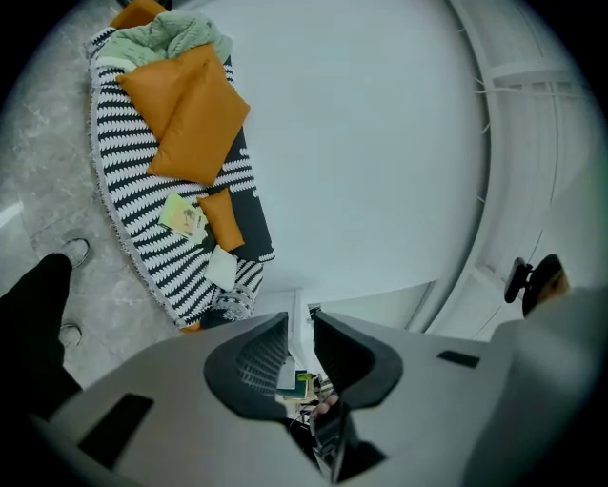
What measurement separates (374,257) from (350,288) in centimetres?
40.0

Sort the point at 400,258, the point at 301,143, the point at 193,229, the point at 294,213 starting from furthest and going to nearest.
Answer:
the point at 400,258 > the point at 294,213 > the point at 301,143 > the point at 193,229

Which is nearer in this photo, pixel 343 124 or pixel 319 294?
pixel 343 124

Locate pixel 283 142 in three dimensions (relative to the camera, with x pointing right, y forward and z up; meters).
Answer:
(-0.128, 0.794, 0.637)

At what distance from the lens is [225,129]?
1.934 feet

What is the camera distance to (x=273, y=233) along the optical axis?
3.560ft

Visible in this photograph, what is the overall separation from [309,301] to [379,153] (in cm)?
145.6

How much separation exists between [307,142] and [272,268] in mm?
1007

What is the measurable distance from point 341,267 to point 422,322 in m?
1.95

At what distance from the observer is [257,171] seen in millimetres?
870

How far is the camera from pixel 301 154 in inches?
32.80

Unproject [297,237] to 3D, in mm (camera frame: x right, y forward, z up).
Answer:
(-48, 1103, 44)

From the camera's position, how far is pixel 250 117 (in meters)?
0.70

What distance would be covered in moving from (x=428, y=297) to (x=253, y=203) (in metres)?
2.40

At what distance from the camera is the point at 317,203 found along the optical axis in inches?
38.73

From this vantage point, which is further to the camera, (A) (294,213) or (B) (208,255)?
(A) (294,213)

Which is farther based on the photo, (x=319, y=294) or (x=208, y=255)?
(x=319, y=294)

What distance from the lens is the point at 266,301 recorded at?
4.255ft

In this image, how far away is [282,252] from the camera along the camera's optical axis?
45.69 inches

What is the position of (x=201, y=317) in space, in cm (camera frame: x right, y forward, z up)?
(-54.3, 61.5, -39.3)

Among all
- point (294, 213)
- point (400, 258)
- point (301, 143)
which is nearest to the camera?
point (301, 143)

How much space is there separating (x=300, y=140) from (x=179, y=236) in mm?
869

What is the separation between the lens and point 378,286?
137.5 cm
